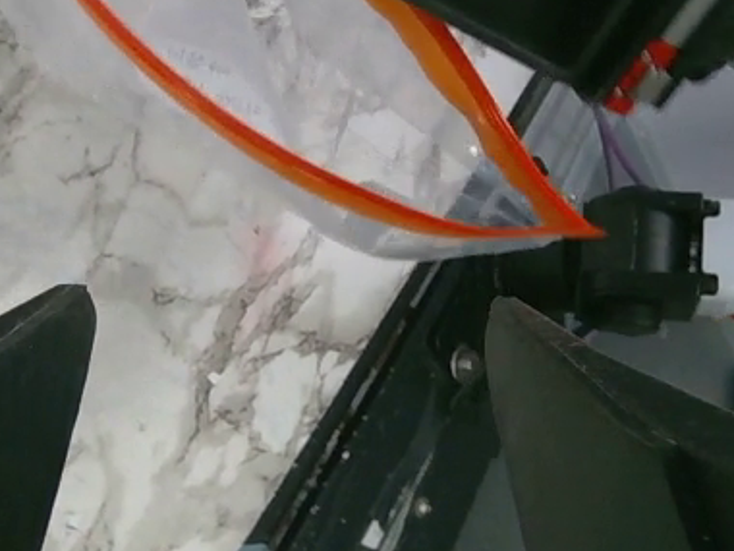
**Question:** how far away is point (447, 45) from the camera in this shot
Use centimetres. Format: JSON
**Answer:** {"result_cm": 19.4}

**Question:** Tell me: point (111, 348) or point (680, 196), which is nearer the camera? Format: JSON
**Answer:** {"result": "point (111, 348)"}

**Question:** Can you estimate how far point (412, 93) is from point (447, 45), in centimetres? Format: JSON
**Answer:** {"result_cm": 32.3}

**Question:** Which object has the greater depth, point (574, 366) or point (541, 147)? Format: JSON
**Answer:** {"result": "point (541, 147)"}

**Question:** What depth would a depth sensor at the camera report for point (412, 93), in centimetres? Format: JSON
**Answer:** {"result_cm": 51.0}

